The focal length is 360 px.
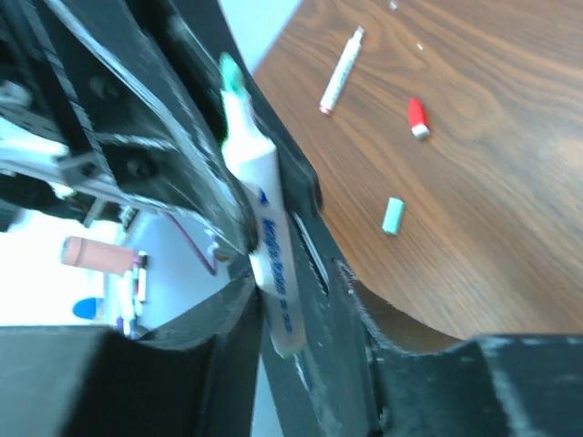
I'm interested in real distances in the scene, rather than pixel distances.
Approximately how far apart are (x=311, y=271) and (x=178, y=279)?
311 millimetres

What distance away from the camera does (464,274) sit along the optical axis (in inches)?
10.55

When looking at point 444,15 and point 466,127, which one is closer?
point 466,127

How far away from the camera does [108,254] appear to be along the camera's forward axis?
750 millimetres

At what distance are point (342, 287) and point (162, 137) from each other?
7.1 centimetres

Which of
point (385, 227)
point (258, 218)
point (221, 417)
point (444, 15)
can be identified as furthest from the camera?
point (444, 15)

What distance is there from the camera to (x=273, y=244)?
10.2 cm

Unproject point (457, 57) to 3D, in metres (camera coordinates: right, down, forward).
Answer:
(0.146, -0.153, 0.326)

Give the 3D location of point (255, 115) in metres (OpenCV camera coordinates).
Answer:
(-0.012, -0.029, 0.095)

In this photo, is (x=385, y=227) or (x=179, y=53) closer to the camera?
(x=179, y=53)

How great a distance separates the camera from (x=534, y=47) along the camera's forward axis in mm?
276

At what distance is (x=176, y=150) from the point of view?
105mm

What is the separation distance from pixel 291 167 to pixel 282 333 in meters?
0.062

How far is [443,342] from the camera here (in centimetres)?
6.6

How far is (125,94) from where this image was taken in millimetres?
122

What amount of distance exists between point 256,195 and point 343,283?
0.041 meters

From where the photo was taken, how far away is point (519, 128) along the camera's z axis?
26.8 centimetres

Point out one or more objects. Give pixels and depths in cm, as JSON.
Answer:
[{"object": "red cap", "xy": [416, 116], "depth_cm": 32.9}, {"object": "green-tipped pen", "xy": [264, 192], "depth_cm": 9.1}, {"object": "green cap", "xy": [392, 217], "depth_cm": 32.3}]
